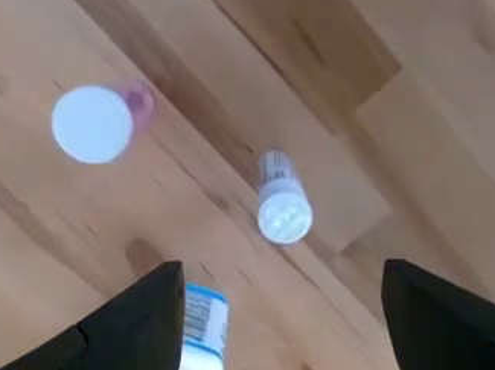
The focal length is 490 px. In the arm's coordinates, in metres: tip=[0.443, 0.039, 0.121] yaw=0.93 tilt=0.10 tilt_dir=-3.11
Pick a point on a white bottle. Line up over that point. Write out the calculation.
White bottle: pixel (284, 201)
Going straight down, the gripper lands at: (287, 203)
Error right in the picture ≈ -0.001 m
Error up in the picture ≈ 0.000 m
Picture right, in the arm's axes = (cos(yaw), sin(yaw)) = (cos(0.93), sin(0.93)) = (0.598, 0.802)
Picture up, in the arm's axes = (-sin(yaw), cos(yaw)) = (-0.802, 0.598)
Move = error right * picture right + error up * picture up = -0.001 * (0.598, 0.802) + 0.000 * (-0.802, 0.598) = (-0.001, -0.001) m
Goal = tip + move = (0.443, 0.039) + (-0.001, -0.001) = (0.442, 0.038) m
Length of the move = sqrt((-0.001)^2 + (-0.001)^2) = 0.001 m
Lined up before moving (within 0.02 m)? 0.001 < 0.02, so yes
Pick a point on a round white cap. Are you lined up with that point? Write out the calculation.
Round white cap: pixel (90, 113)
Going straight down, the gripper lands at: (287, 203)
Error right in the picture ≈ -0.067 m
Error up in the picture ≈ 0.028 m
Picture right, in the arm's axes = (cos(yaw), sin(yaw)) = (cos(0.93), sin(0.93)) = (0.598, 0.802)
Picture up, in the arm's axes = (-sin(yaw), cos(yaw)) = (-0.802, 0.598)
Move = error right * picture right + error up * picture up = -0.067 * (0.598, 0.802) + 0.028 * (-0.802, 0.598) = (-0.063, -0.037) m
Goal = tip + move = (0.443, 0.039) + (-0.063, -0.037) = (0.380, 0.002) m
Length of the move = sqrt((-0.063)^2 + (-0.037)^2) = 0.073 m
Lined up (within 0.02 m)? 0.073 >= 0.02, so no
